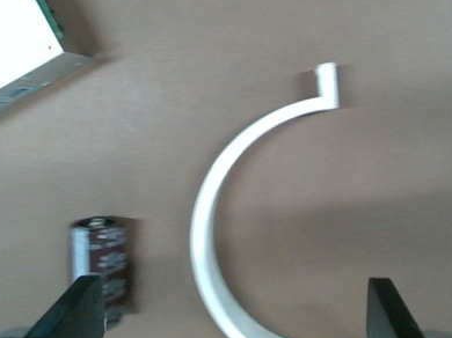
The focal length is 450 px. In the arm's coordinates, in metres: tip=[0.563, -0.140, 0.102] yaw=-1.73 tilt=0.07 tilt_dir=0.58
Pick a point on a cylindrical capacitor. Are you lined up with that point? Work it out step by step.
Cylindrical capacitor: at (99, 237)
Where the gripper would land: (254, 227)
Gap right in the image ≈ -0.085 m
Gap up in the image ≈ 0.001 m
Image right, in the arm's axes = (cos(yaw), sin(yaw)) = (cos(-1.73), sin(-1.73)) = (-0.159, -0.987)
Image up, in the arm's axes = (-sin(yaw), cos(yaw)) = (0.987, -0.159)
Move = gap right × image right + gap up × image up = -0.085 × (-0.159, -0.987) + 0.001 × (0.987, -0.159) = (0.015, 0.084) m
Goal = tip + move = (0.563, -0.140) + (0.015, 0.084) = (0.578, -0.056) m
Distance to move = √(0.015² + 0.084²) = 0.085 m
Lined up (within 0.02 m)? 0.085 ≥ 0.02, so no
